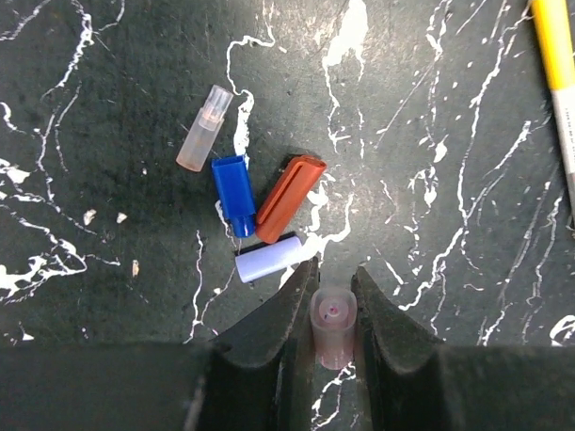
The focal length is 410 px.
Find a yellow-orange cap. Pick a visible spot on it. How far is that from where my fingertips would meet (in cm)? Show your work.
Where the fingertips would meet: pixel (334, 272), depth ≈ 14.9 cm
Yellow-orange cap: pixel (553, 19), depth ≈ 16.9 cm
Ahead = object depth - fingertip depth = 16.9 - 14.9 = 2.0 cm
Right of the fingertips ≈ 9.2 cm
Down from the fingertips ≈ -10.4 cm
Total distance = √(ahead² + right² + down²) = √(2.0² + 9.2² + (-10.4)²) = 14.0 cm
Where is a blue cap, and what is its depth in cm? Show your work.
Pixel: (229, 169)
Edges: (226, 157), (246, 236)
Apparent span = √((246 - 226)² + (236 - 157)²) = 81 px
Physical span ≈ 3.4 cm
Distance from the camera = focal length · physical span / apparent span = 410 · 3.4 / 81 = 17.2 cm
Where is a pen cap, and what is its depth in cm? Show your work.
Pixel: (304, 170)
Edges: (259, 237), (313, 157)
Apparent span = √((313 - 259)² + (237 - 157)²) = 97 px
Physical span ≈ 4.1 cm
Distance from the camera = focal length · physical span / apparent span = 410 · 4.1 / 97 = 17.3 cm
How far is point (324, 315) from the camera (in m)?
0.113
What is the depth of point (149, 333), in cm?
19.1
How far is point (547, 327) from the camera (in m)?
0.263
